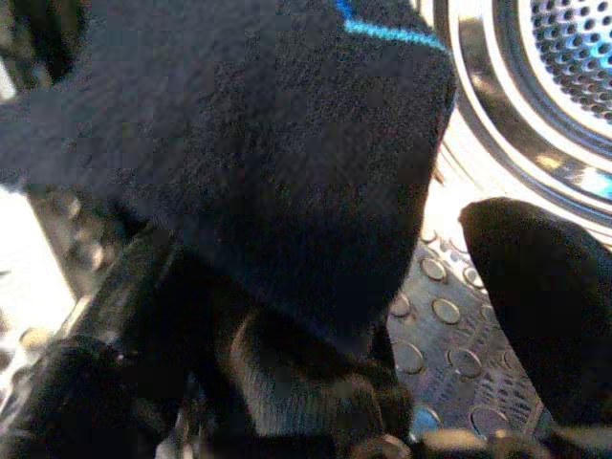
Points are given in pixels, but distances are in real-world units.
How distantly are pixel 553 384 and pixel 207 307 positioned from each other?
6.4 centimetres

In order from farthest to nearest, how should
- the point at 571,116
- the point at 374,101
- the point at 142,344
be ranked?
the point at 571,116 → the point at 374,101 → the point at 142,344

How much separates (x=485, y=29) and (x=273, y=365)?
454 millimetres

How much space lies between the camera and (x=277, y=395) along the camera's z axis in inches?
2.65

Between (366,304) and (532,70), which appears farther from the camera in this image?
(532,70)

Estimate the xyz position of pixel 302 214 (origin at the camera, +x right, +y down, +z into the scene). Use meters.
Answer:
(0.000, -0.002, 0.068)

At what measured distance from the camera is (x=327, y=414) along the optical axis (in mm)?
67

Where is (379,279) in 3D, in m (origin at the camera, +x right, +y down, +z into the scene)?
(0.016, 0.011, 0.077)

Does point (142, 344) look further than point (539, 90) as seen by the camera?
No

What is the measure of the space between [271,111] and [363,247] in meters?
0.030

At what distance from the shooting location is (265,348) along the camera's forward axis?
0.069 meters

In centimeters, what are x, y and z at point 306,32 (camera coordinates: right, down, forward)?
(0.1, -3.7, 7.4)

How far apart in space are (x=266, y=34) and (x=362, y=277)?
0.160ft

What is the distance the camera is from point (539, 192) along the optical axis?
0.406 meters

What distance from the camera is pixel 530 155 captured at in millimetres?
417

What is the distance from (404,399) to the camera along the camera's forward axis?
0.074m

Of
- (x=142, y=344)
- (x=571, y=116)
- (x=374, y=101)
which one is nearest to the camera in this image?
(x=142, y=344)

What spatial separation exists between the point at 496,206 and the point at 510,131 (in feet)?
1.290

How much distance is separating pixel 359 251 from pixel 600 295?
1.58 inches

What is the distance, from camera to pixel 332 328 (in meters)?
0.072

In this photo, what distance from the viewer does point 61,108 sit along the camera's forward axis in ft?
0.199

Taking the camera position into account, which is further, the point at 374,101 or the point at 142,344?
the point at 374,101

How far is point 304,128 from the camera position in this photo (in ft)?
0.229
